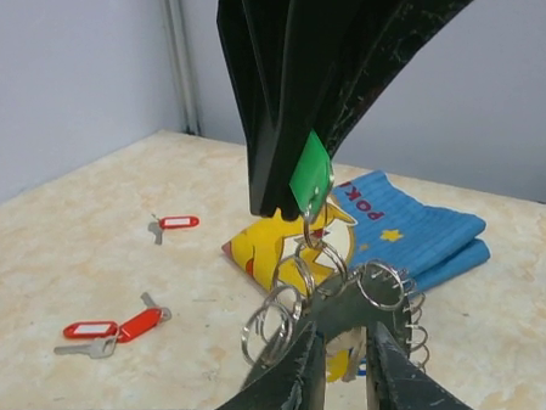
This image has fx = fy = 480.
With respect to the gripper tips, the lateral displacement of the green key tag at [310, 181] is 12 millimeters left.
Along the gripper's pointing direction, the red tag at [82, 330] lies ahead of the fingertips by 154 millimeters.
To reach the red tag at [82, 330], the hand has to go left.
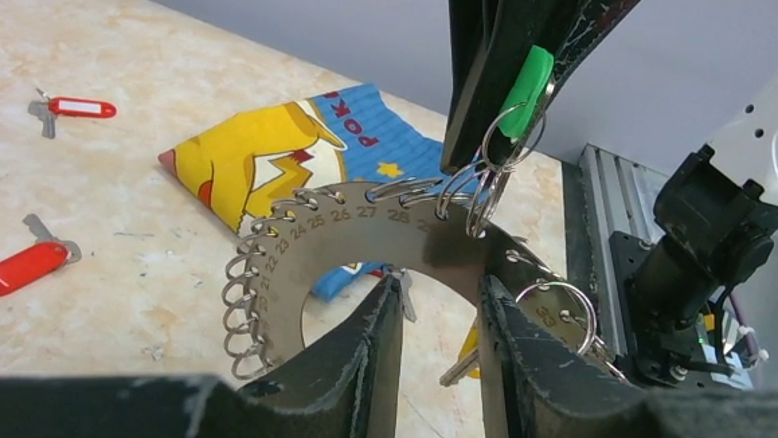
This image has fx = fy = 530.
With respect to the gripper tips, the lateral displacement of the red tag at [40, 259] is 243 millimeters left.
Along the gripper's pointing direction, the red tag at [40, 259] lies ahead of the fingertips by 102 millimeters.
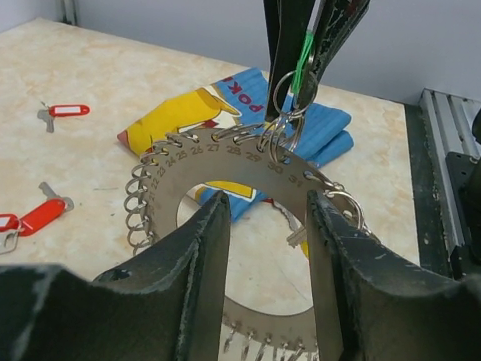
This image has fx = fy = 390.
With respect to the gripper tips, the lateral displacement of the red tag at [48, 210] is 209 millimeters left.
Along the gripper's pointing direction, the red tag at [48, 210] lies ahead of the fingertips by 110 millimeters.
